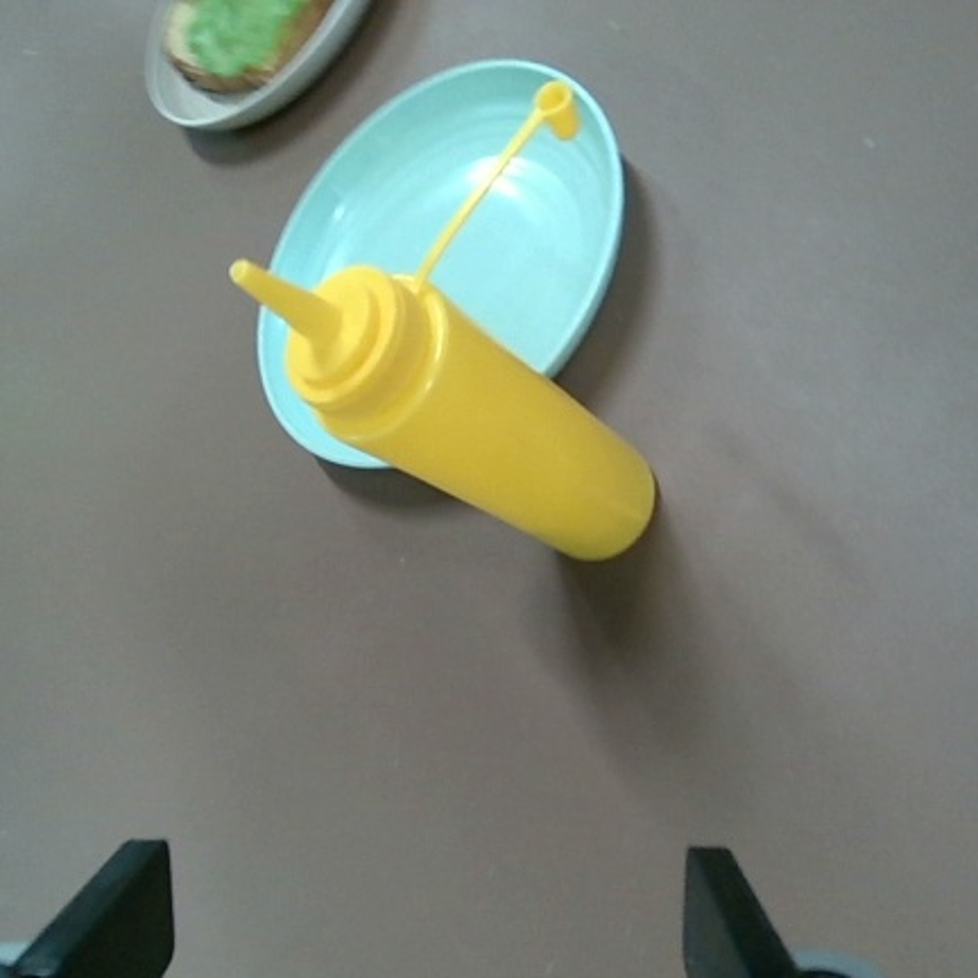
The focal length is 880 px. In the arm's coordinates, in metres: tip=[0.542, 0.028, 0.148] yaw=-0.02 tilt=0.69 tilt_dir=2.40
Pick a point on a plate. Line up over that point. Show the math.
Plate: at (526, 270)
Where the gripper would land: (700, 849)
Error right in the picture ≈ -0.055 m
Error up in the picture ≈ 0.237 m
Picture right, in the arm's axes = (cos(yaw), sin(yaw)) = (cos(-0.02), sin(-0.02)) = (1.000, -0.020)
Picture up, in the arm's axes = (-sin(yaw), cos(yaw)) = (0.020, 1.000)
Move = error right · picture right + error up · picture up = -0.055 · (1.000, -0.020) + 0.237 · (0.020, 1.000) = (-0.050, 0.238) m
New position = tip + move = (0.542, 0.028) + (-0.050, 0.238) = (0.492, 0.266) m
Distance to move = √((-0.050)² + 0.238²) = 0.243 m
Lined up to begin with (within 0.02 m)? 0.243 ≥ 0.02, so no
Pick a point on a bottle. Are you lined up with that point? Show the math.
Bottle: at (401, 374)
Where the gripper would land: (700, 849)
Error right in the picture ≈ -0.016 m
Error up in the picture ≈ 0.112 m
Picture right, in the arm's axes = (cos(yaw), sin(yaw)) = (cos(-0.02), sin(-0.02)) = (1.000, -0.020)
Picture up, in the arm's axes = (-sin(yaw), cos(yaw)) = (0.020, 1.000)
Move = error right · picture right + error up · picture up = -0.016 · (1.000, -0.020) + 0.112 · (0.020, 1.000) = (-0.014, 0.112) m
New position = tip + move = (0.542, 0.028) + (-0.014, 0.112) = (0.528, 0.140) m
Distance to move = √((-0.014)² + 0.112²) = 0.113 m
Lined up (within 0.02 m)? 0.113 ≥ 0.02, so no
